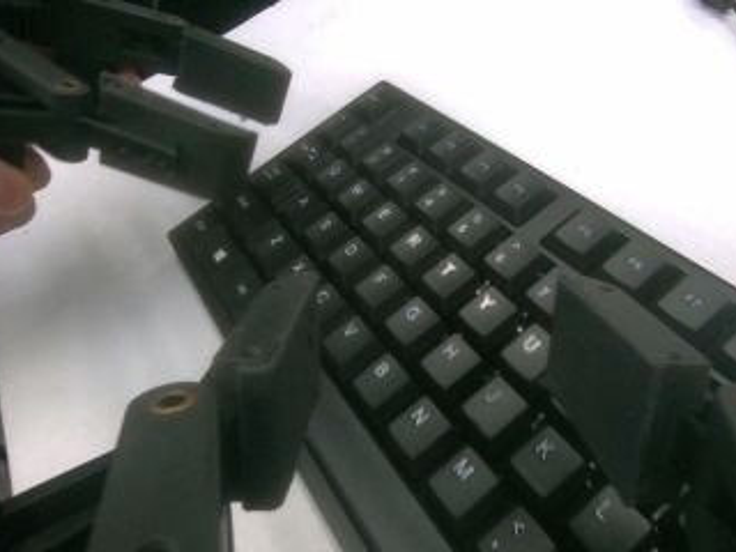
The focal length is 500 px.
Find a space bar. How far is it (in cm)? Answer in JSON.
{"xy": [392, 523], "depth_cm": 12.8}
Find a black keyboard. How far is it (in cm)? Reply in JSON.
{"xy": [396, 205], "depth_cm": 18.9}
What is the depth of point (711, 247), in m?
0.170
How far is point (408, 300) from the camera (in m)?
0.167
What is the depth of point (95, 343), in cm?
21.7
